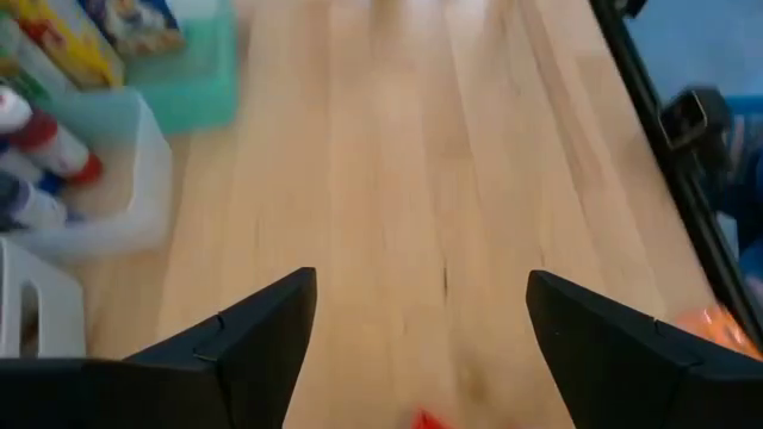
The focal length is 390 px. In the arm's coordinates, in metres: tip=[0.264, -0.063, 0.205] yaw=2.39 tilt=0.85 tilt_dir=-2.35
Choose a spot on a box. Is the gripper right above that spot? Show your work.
Box: at (56, 24)
Going straight down, the gripper lands at: (390, 375)
Error right in the picture: about -0.293 m
Error up in the picture: about 0.271 m
Picture right, in the arm's axes = (cos(yaw), sin(yaw)) = (cos(2.39), sin(2.39)) = (-0.731, 0.683)
Picture up, in the arm's axes = (-sin(yaw), cos(yaw)) = (-0.683, -0.731)
Move = error right * picture right + error up * picture up = -0.293 * (-0.731, 0.683) + 0.271 * (-0.683, -0.731) = (0.029, -0.398) m
Target = tip + move = (0.264, -0.063) + (0.029, -0.398) = (0.293, -0.461) m
Distance to move = sqrt(0.029^2 + (-0.398)^2) = 0.399 m
Lined up (within 0.02 m)? 0.399 >= 0.02, so no
